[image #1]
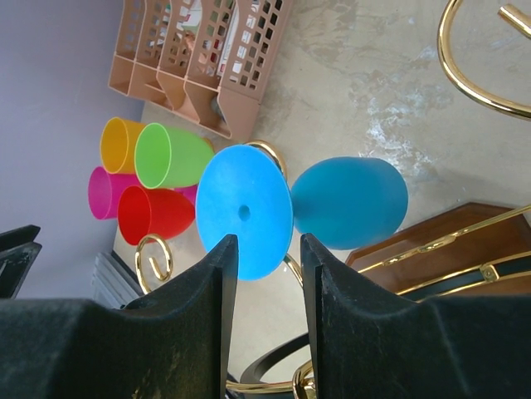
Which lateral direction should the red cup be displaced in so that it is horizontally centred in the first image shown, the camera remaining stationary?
Right
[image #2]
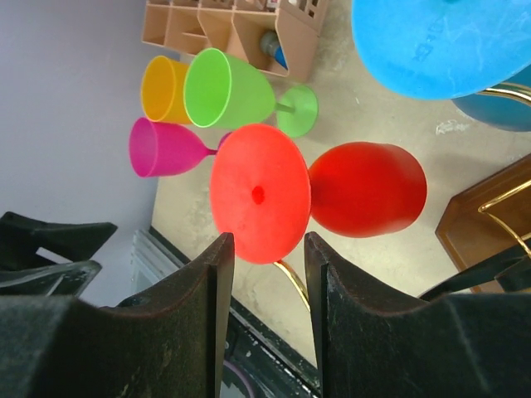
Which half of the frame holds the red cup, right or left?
Right
